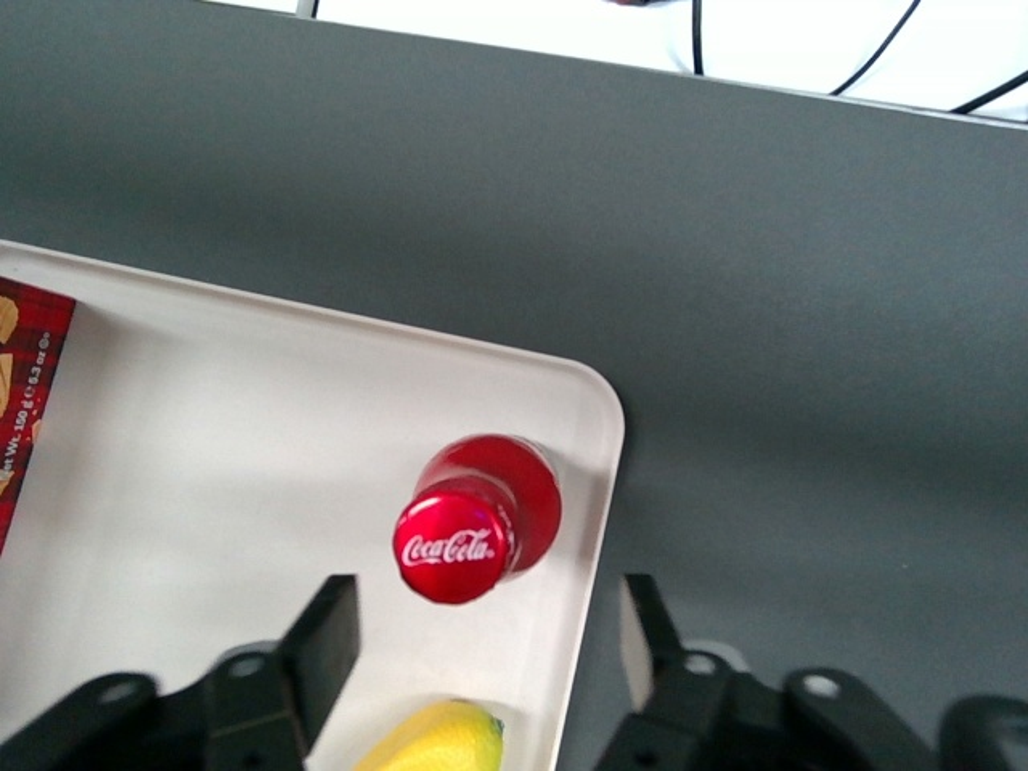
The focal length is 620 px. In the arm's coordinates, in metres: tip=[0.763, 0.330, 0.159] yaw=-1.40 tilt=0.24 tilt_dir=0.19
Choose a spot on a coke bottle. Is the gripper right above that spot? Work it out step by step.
Coke bottle: pixel (477, 522)
Going straight down, the gripper lands at: (482, 598)
Offset right in the image ≈ 0.000 m
Offset up in the image ≈ 0.020 m
Image right, in the arm's axes = (cos(yaw), sin(yaw)) = (cos(-1.40), sin(-1.40)) = (0.170, -0.985)
Image up, in the arm's axes = (-sin(yaw), cos(yaw)) = (0.985, 0.170)
Move = offset right × image right + offset up × image up = 0.000 × (0.170, -0.985) + 0.020 × (0.985, 0.170) = (0.020, 0.003) m
Goal = tip + move = (0.763, 0.330) + (0.020, 0.003) = (0.783, 0.333) m
Length of the move = √(0.020² + 0.003²) = 0.02022 m
Lined up (within 0.02 m)? 0.02022 ≥ 0.02, so no
